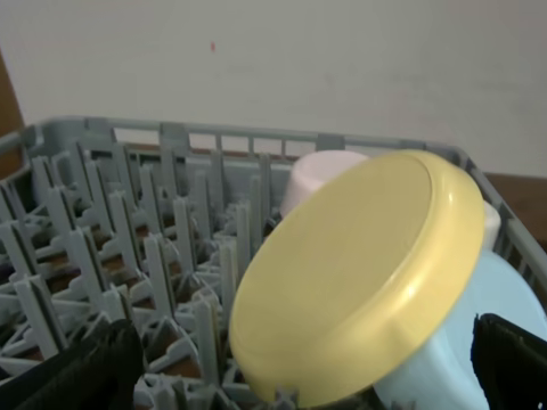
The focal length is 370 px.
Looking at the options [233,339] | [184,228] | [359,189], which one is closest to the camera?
[233,339]

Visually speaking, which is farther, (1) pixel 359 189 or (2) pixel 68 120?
(2) pixel 68 120

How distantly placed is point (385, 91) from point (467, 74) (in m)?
0.119

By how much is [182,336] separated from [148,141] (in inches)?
10.31

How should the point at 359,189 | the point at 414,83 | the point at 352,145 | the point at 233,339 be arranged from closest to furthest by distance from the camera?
the point at 233,339, the point at 359,189, the point at 352,145, the point at 414,83

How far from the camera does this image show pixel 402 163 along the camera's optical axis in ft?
0.756

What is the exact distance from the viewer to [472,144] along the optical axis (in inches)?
22.10

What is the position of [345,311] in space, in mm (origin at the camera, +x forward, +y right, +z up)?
(166, 33, -48)

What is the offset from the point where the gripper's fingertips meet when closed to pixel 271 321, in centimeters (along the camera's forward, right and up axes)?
(11.2, -0.7, -3.1)

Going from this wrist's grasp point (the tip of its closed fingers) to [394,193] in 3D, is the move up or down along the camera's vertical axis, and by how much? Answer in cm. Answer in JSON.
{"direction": "up", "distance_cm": 4.1}

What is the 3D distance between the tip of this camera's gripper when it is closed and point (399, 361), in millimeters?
78

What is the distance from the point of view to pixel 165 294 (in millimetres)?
287

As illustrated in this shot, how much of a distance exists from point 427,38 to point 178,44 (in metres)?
0.365

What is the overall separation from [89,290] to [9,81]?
0.528 meters

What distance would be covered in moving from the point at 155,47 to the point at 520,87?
1.794 feet

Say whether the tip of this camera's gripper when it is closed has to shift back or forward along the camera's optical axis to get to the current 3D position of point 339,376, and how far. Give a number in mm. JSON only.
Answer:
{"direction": "forward", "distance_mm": 64}

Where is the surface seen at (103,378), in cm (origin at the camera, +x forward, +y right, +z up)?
(8.1, -3.6, -3.7)

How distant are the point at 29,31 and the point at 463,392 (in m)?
0.724

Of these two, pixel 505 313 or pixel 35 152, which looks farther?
pixel 35 152

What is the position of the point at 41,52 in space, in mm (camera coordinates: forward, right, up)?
(607, -363, 239)

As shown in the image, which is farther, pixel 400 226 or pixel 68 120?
pixel 68 120

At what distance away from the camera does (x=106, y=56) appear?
1.944ft

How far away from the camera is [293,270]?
23.0 cm

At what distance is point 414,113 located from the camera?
555mm

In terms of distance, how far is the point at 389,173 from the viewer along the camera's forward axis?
23.2cm

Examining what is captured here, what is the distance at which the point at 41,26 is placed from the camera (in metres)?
0.588

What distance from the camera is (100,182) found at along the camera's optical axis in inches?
16.09
